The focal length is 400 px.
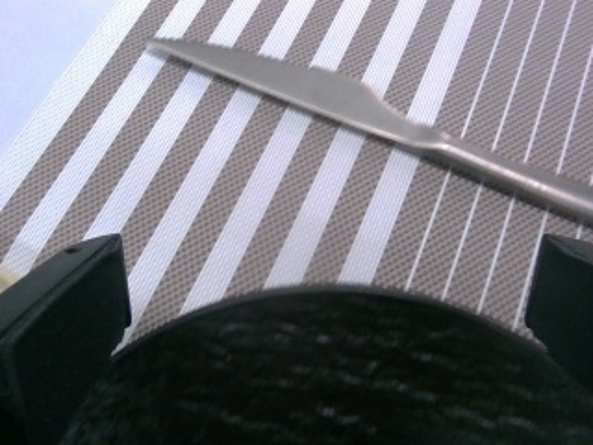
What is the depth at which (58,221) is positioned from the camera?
0.485 feet

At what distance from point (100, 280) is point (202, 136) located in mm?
93

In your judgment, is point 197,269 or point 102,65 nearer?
point 197,269

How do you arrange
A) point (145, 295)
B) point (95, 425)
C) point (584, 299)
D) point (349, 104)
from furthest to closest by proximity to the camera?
point (349, 104) → point (145, 295) → point (95, 425) → point (584, 299)

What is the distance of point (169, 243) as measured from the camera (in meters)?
0.15

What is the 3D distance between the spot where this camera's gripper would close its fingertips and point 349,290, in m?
0.02

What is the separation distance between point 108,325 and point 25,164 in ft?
0.36

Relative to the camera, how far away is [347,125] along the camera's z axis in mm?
161

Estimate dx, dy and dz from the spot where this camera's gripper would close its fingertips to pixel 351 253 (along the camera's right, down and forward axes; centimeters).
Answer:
(1.3, 0.5, 3.3)

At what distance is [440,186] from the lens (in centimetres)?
15.4

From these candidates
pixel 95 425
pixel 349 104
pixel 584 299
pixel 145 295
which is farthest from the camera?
pixel 349 104

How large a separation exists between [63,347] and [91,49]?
15.1cm

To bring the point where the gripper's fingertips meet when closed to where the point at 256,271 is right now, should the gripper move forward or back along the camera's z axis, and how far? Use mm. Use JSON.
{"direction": "forward", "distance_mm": 30}

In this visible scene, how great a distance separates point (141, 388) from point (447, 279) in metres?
0.10

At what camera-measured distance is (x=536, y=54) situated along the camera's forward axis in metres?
0.17

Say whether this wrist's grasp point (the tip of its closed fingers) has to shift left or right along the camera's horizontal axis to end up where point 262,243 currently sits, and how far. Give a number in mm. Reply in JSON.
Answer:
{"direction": "left", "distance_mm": 19}

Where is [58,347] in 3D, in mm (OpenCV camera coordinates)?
(-39, 21, 65)

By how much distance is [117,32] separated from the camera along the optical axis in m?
0.17

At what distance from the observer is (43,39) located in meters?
0.17

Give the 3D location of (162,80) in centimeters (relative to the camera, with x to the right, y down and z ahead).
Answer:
(-5.6, -5.9, 16.7)

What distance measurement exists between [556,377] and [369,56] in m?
0.13

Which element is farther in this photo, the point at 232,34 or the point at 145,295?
the point at 232,34

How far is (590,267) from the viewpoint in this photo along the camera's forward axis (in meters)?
0.08

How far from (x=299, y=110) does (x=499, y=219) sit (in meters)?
0.09

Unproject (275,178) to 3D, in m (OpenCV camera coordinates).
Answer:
(-0.008, -0.017, 0.154)

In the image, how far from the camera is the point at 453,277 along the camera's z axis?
0.471 ft
